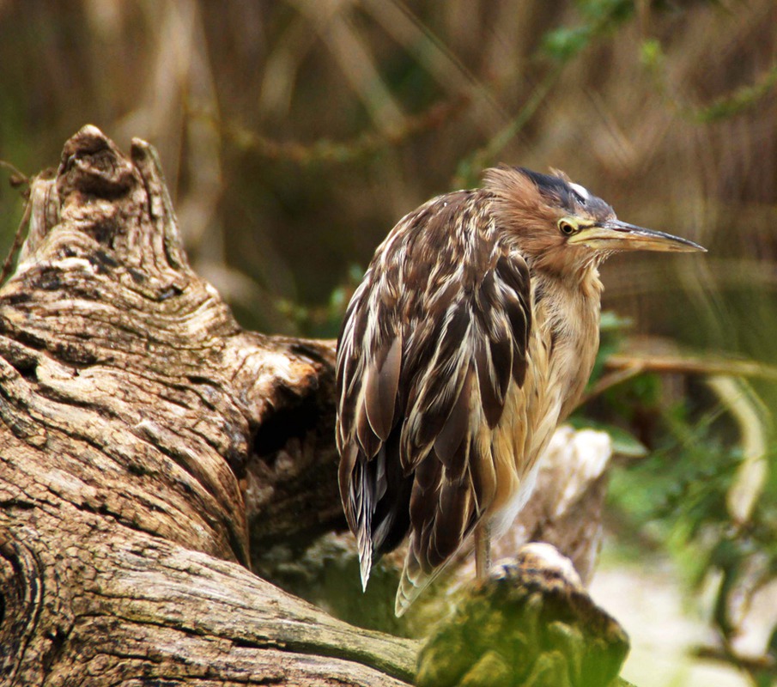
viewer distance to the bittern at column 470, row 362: 24.8 in
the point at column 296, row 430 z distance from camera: 27.8 in
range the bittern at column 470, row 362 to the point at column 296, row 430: 4.6 in
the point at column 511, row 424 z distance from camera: 25.3 in
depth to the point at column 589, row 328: 27.0 in
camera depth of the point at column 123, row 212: 27.7 in
